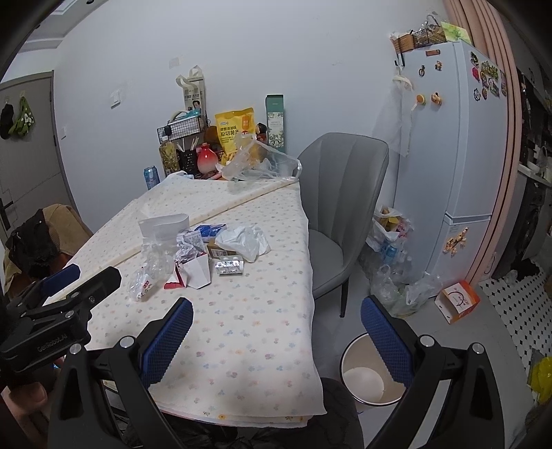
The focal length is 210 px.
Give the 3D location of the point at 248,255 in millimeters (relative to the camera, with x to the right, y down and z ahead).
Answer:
(-48, 31, 366)

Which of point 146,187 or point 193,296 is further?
point 146,187

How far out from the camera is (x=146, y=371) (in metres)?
0.057

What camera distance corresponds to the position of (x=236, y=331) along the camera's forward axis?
10.11 inches

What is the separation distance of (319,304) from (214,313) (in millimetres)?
966

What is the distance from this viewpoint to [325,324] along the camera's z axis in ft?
3.376

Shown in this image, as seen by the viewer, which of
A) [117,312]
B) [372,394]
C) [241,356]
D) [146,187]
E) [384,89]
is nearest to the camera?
[241,356]

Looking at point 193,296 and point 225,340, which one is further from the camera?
point 193,296

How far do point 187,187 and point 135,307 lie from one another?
0.495 metres

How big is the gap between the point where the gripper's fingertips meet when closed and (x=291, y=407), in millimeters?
147

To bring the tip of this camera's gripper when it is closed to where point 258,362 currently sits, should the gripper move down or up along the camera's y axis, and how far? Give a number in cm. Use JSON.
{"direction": "down", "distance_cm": 11.1}

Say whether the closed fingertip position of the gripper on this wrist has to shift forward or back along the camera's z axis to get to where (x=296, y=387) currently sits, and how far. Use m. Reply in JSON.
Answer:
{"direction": "forward", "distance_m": 0.060}

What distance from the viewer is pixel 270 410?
0.166 metres

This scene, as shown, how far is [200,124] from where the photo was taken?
0.934m

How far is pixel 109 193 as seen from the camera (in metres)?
1.227

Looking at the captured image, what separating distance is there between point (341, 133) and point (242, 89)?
1.932 feet

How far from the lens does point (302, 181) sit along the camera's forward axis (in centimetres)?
95.3

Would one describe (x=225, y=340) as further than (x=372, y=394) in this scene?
No

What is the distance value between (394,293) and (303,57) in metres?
1.335

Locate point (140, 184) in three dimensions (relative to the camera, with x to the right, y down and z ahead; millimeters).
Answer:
(-929, -359, 1209)

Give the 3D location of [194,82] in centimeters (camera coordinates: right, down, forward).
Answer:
(-41.7, -79.4, 81.4)

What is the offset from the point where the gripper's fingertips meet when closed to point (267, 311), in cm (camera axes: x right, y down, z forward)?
(-1.3, 6.7, 15.5)

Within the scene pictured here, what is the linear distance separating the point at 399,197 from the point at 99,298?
144.0 centimetres

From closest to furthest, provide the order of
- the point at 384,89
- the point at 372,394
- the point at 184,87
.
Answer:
1. the point at 372,394
2. the point at 184,87
3. the point at 384,89

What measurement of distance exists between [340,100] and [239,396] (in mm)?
1269

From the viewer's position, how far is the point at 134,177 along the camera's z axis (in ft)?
3.864

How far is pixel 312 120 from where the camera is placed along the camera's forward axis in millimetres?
1025
